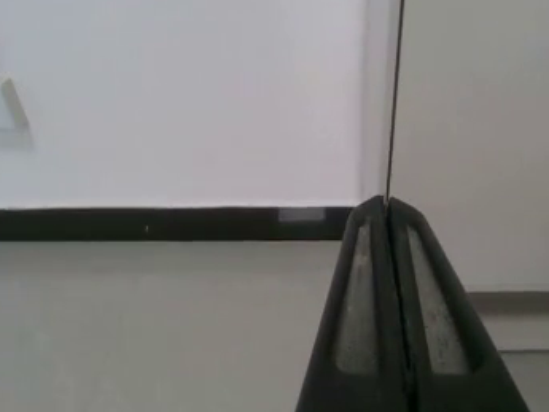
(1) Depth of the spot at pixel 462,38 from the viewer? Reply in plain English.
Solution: It's 49 centimetres away.
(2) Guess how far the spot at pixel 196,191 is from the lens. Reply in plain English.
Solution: About 96 centimetres from the camera.
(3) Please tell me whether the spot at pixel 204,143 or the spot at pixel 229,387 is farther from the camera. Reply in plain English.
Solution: The farther one is the spot at pixel 204,143.
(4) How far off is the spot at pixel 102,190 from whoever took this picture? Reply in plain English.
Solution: Close to 97 centimetres.
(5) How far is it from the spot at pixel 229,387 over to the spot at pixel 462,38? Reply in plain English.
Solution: About 57 centimetres, straight-line.
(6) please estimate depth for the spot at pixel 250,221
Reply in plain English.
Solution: Somewhere near 97 centimetres.
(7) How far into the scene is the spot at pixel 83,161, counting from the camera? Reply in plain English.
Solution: Roughly 94 centimetres.
